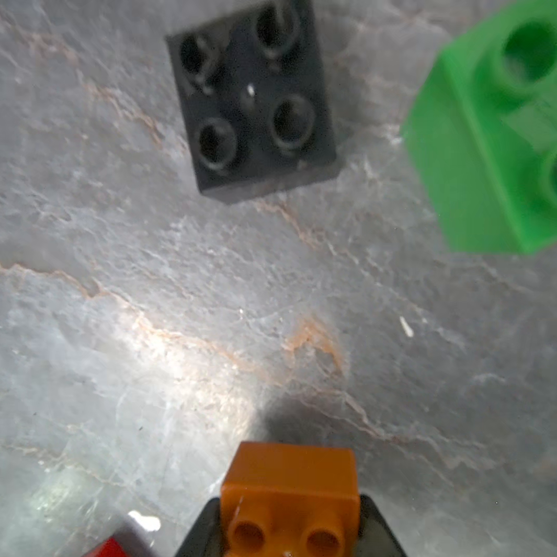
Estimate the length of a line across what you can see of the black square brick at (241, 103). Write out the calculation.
Real size ≈ 3.1 cm
Opposite edges: (182, 116), (325, 86)
Size in the image = √((325 − 182)² + (116 − 86)²) = 146 px
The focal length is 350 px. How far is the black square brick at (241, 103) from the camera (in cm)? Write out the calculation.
Depth = focal length × real size / size in the image = 350 × 3.1 / 146 = 7.4 cm
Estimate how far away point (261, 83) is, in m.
0.07
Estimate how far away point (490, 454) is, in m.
0.10
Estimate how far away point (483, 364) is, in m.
0.10
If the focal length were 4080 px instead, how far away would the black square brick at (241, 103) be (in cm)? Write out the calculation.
Depth = focal length × real size / size in the image = 4080 × 3.1 / 146 = 86.6 cm
